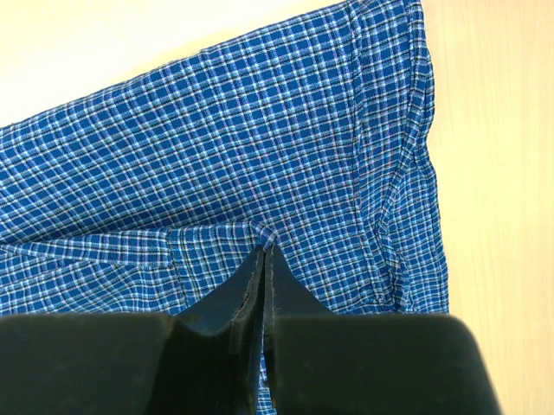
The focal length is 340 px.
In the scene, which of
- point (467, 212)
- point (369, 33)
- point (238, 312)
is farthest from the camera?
point (467, 212)

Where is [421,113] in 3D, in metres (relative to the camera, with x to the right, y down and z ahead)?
(0.070, -0.047, 0.166)

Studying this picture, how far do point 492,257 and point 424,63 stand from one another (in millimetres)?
140

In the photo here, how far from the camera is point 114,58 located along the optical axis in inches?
6.18

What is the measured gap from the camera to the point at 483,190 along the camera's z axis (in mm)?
205

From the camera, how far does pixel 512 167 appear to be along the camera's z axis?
20.3cm

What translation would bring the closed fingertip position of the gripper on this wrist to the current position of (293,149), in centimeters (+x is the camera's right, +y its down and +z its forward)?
(1.2, -4.8, 1.4)

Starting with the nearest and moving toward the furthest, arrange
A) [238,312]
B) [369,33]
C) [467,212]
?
[238,312], [369,33], [467,212]

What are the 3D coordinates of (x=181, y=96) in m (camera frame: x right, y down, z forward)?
(-0.042, -0.050, 0.148)

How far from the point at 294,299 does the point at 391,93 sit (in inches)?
4.65

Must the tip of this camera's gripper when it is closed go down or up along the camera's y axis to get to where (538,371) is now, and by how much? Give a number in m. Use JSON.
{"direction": "down", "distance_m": 0.109}

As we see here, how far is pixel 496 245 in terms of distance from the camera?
8.67 inches

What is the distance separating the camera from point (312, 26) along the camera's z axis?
14.2cm

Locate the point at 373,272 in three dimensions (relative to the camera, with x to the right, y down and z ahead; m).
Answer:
(0.054, 0.036, 0.195)

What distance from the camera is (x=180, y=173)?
0.16 m

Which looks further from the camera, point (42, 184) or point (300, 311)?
point (42, 184)

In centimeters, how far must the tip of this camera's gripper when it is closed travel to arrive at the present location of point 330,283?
6.1

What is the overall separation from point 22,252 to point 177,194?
0.273ft

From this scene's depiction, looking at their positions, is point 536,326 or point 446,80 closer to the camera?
point 446,80

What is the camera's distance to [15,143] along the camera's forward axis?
149 millimetres

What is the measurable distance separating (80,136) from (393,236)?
0.559 feet

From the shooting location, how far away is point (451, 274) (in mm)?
222

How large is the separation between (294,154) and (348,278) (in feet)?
0.26

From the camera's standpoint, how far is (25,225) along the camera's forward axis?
164mm

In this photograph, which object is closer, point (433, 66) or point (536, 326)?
point (433, 66)

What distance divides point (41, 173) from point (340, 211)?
144 mm

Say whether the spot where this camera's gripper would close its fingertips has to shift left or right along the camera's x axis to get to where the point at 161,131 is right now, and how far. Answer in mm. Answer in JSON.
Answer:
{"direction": "left", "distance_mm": 48}
